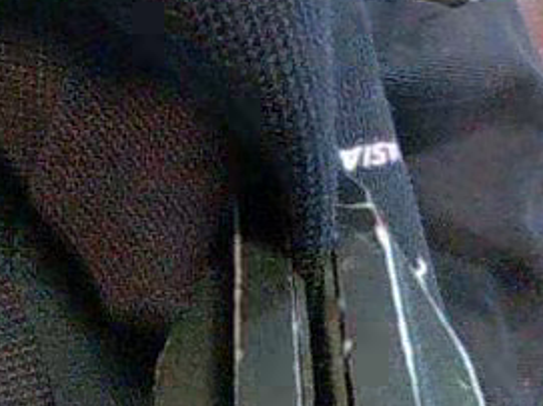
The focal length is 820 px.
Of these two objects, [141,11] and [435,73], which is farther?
[435,73]

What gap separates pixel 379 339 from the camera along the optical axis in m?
0.07

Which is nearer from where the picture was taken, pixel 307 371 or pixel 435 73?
pixel 307 371

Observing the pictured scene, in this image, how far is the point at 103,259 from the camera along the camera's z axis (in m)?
0.09

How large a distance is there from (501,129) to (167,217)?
0.544 feet

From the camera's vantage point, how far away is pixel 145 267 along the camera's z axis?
3.64 inches

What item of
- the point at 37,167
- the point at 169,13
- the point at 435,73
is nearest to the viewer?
the point at 169,13

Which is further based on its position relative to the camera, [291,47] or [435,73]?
[435,73]

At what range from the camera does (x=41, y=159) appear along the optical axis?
9.3 centimetres

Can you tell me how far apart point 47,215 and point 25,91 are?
1.5 centimetres

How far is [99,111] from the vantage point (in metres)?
0.09

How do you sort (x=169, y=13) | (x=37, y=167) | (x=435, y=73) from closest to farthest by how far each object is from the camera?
(x=169, y=13), (x=37, y=167), (x=435, y=73)

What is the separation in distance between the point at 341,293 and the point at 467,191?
0.537ft

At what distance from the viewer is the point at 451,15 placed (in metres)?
0.22

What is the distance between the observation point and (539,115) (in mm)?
236

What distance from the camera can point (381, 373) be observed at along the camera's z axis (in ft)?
0.24

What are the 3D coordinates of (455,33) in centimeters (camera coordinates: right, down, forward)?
(5.0, -4.7, 22.2)

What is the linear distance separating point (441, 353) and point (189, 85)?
3.4cm

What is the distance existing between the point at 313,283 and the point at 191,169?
0.02 meters

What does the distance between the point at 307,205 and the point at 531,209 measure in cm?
17.4

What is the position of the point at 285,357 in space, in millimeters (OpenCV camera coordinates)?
(1, 13, 73)

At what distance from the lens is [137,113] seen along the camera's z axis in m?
0.09

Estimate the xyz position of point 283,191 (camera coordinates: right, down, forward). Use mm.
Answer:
(1, -1, 81)
